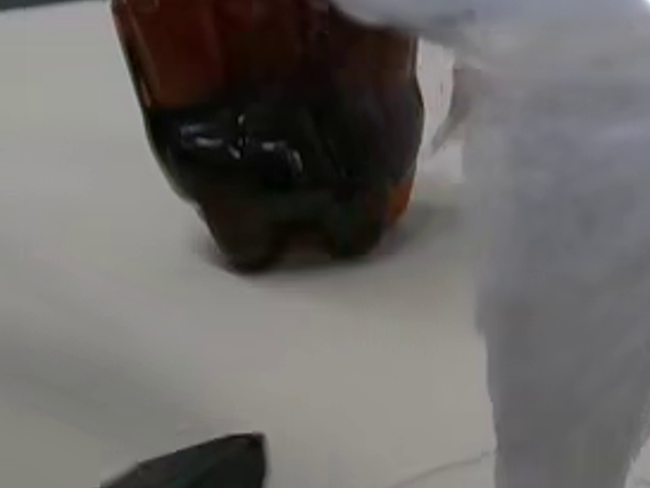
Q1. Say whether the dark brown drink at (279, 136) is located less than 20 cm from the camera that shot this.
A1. No.

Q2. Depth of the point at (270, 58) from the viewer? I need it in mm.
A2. 234 mm.

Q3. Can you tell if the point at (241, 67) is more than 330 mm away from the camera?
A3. No.

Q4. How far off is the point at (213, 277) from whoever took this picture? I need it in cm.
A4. 27.2 cm.

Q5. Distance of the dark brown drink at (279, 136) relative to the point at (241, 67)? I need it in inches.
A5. 0.7 in.

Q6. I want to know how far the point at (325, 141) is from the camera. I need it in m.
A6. 0.244 m.

